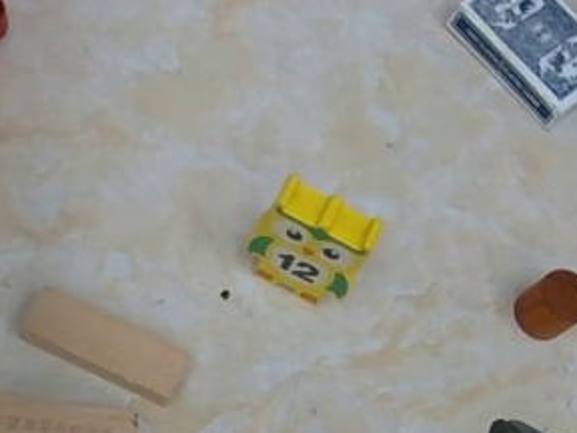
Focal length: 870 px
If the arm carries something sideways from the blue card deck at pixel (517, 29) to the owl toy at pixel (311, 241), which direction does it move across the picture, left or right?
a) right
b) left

b)

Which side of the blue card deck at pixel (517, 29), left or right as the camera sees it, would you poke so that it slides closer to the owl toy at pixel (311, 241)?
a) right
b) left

a)

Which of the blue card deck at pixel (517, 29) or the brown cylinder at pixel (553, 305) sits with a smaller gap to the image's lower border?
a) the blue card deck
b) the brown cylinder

b)

